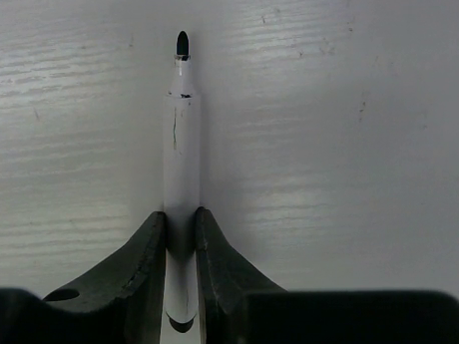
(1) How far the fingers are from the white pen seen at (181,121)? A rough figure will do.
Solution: 4 cm
